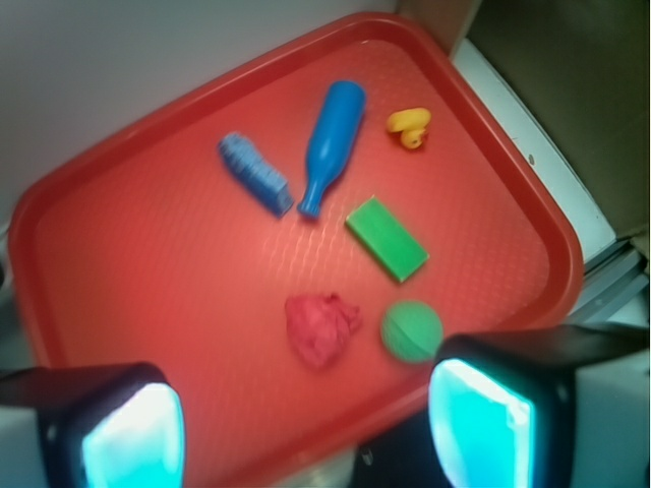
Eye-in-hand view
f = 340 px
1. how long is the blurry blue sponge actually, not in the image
81 mm.
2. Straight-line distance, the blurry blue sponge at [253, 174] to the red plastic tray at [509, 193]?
209 mm.
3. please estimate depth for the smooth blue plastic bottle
263 mm.
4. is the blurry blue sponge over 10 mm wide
Yes.
